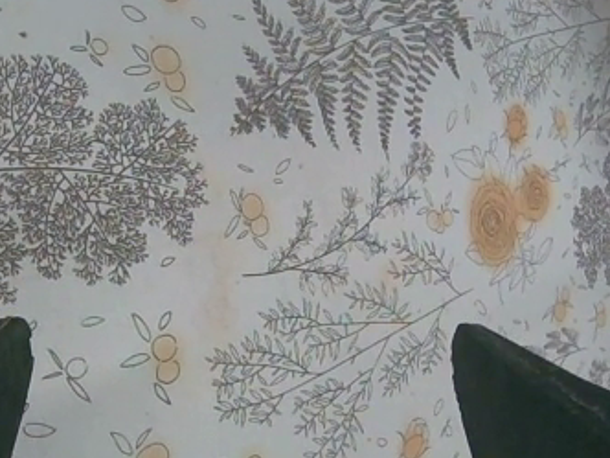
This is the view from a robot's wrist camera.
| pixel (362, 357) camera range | 12 in |
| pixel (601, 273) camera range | 17 in |
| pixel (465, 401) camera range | 6 in |
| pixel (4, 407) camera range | 5 in |
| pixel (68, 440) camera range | 8 in |
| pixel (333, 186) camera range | 11 in |
